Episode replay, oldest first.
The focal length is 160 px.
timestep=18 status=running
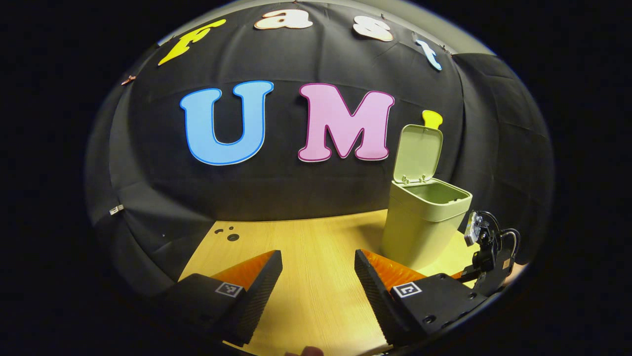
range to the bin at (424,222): 28.5 centimeters
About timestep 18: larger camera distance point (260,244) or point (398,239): point (260,244)
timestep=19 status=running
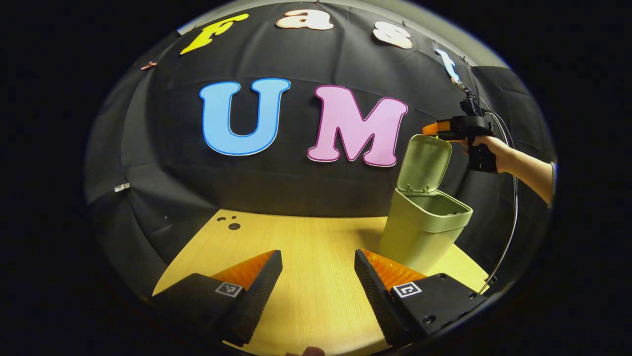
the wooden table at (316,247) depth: 52.3 centimeters
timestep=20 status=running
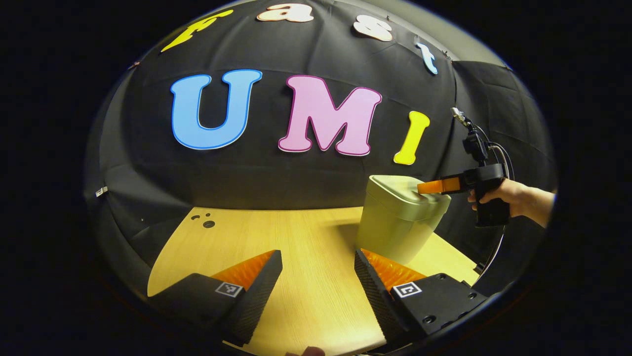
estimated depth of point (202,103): 33.5 centimeters
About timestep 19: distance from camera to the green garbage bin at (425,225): 27.8 centimeters
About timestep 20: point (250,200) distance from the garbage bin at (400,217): 53.8 centimeters
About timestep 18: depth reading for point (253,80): 37.0 centimeters
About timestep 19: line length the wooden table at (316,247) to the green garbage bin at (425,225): 37.7 centimeters
